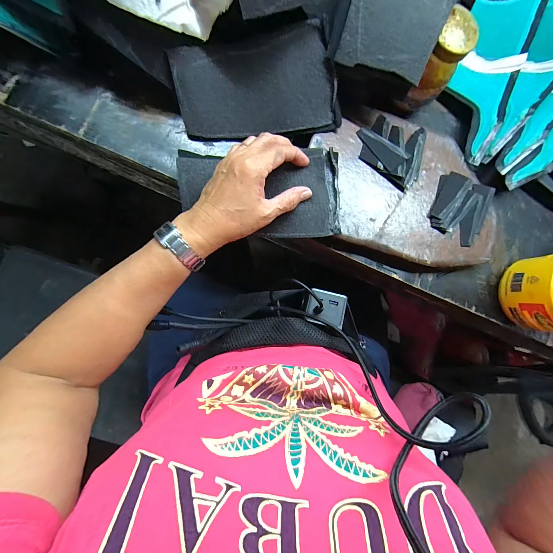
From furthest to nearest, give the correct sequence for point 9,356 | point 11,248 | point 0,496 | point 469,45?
point 11,248
point 469,45
point 9,356
point 0,496

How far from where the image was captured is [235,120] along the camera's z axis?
31.3 centimetres

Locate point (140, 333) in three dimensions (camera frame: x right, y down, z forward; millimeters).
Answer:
(-142, 60, 279)

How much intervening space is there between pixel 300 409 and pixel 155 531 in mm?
121

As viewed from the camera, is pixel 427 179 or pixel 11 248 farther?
pixel 11 248

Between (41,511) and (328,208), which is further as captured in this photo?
(328,208)

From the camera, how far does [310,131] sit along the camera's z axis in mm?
319

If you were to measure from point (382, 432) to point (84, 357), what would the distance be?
0.260m

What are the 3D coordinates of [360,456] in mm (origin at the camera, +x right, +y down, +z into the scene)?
(58, 124, 184)

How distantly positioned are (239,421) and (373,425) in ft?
0.349

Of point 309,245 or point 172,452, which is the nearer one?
point 172,452

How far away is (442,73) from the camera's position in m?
0.304

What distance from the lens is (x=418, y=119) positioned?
36.9cm

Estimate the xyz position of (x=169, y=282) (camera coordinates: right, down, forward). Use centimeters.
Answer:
(-10.9, 0.6, 27.0)

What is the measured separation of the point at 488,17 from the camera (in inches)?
14.21

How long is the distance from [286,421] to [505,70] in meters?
0.530

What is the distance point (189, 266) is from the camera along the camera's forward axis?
0.905 feet

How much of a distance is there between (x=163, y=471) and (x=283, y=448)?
76mm

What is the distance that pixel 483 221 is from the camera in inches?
13.78

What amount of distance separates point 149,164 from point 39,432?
0.268m

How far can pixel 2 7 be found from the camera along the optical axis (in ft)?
0.847

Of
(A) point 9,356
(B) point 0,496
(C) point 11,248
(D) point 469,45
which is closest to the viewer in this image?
(B) point 0,496

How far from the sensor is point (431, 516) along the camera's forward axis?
160mm
